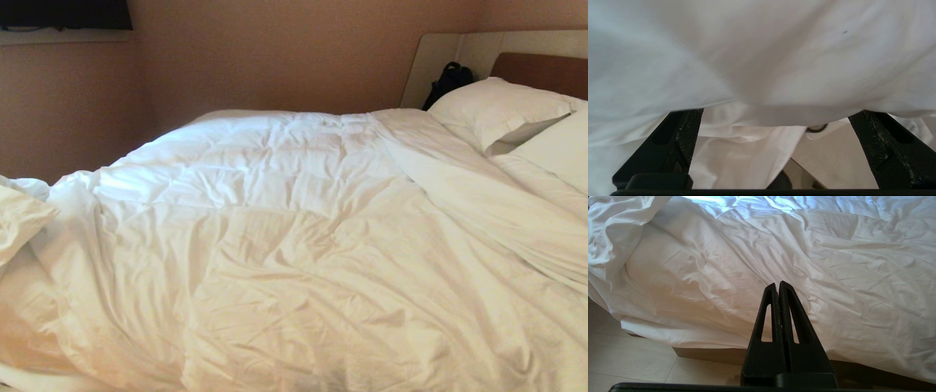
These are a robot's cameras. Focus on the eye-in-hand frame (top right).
The spot at pixel [815, 146] appears at a camera distance of 31.1 cm.
Measured in 3D, the distance from the spot at pixel [847, 173] to the spot at pixel [815, 146] is 8.3 cm.
Looking through the camera, the spot at pixel [862, 166] is about 33.1 cm away.
In this image, the depth of the spot at pixel [844, 164] is roughly 32.2 cm.
From the spot at pixel [774, 149] to the spot at pixel [862, 166] it is 19.1 cm.
From the camera, the spot at pixel [847, 173] is more distant than the spot at pixel [774, 149] by 5.0 cm.
The photo places the spot at pixel [810, 172] at a depth of 30.1 cm.
The distance of the spot at pixel [844, 164] from the spot at pixel [810, 172] is about 7.4 cm.
